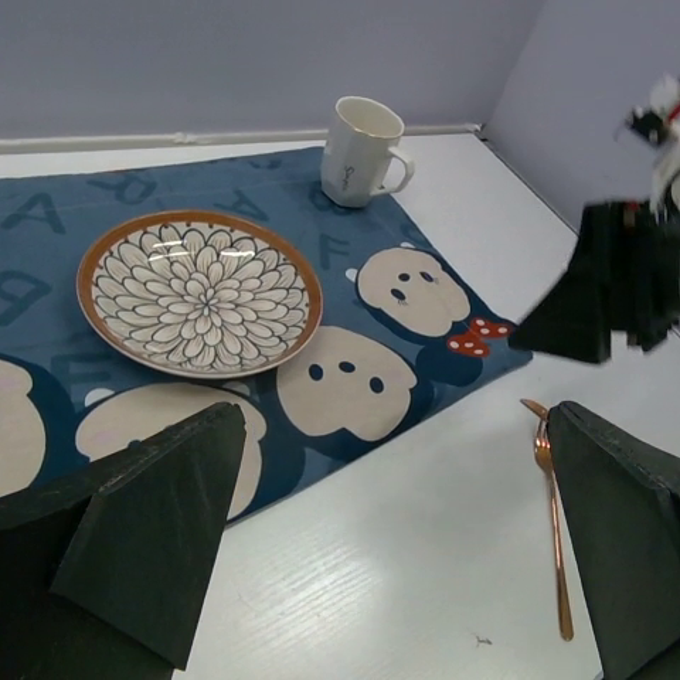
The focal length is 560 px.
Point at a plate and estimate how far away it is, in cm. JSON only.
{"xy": [197, 293], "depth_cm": 51.5}
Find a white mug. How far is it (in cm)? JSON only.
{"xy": [364, 133], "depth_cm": 60.6}
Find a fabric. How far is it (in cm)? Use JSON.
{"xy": [408, 340], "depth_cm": 58.2}
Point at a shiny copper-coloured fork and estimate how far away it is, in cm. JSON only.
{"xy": [531, 404], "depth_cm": 58.9}
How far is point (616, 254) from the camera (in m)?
0.335
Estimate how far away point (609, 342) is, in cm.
34.8
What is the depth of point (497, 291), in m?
0.694
